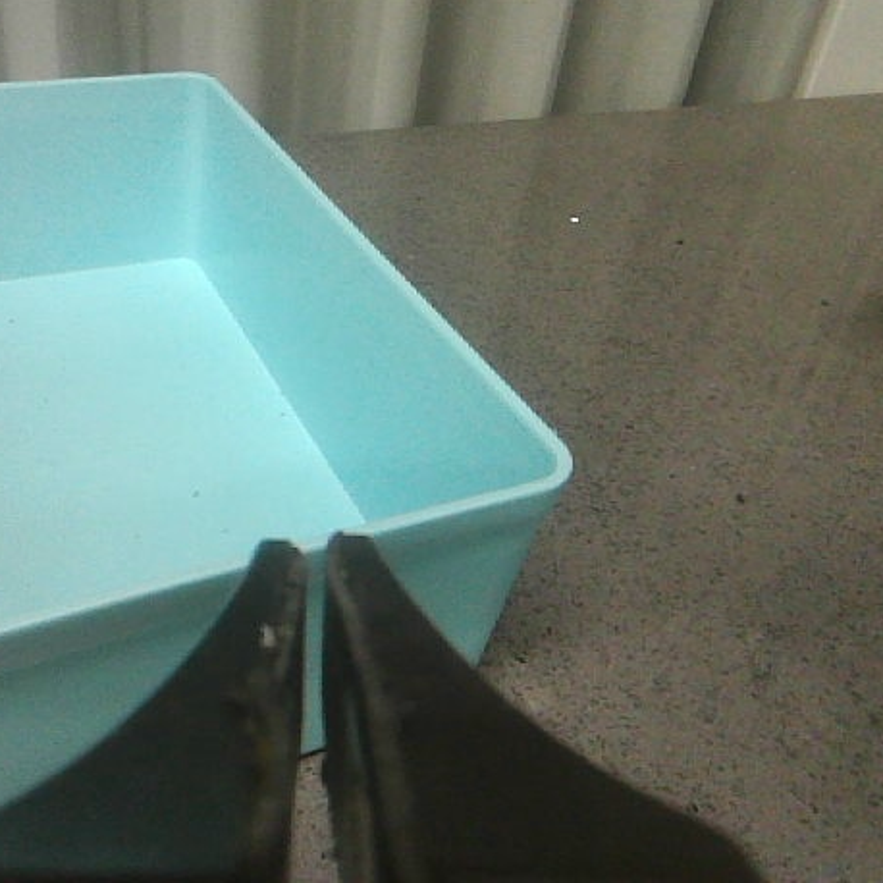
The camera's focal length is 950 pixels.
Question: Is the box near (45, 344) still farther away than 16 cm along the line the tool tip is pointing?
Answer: yes

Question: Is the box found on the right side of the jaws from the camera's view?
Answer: no

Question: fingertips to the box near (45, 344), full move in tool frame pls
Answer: 12.0 cm left, 6.7 cm down, 32.6 cm forward

